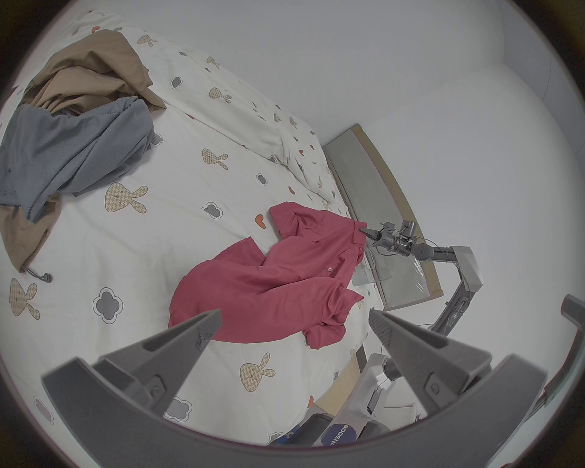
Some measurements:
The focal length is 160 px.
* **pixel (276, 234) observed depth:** 46 cm
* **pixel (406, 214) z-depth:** 95 cm
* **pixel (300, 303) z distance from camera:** 32 cm
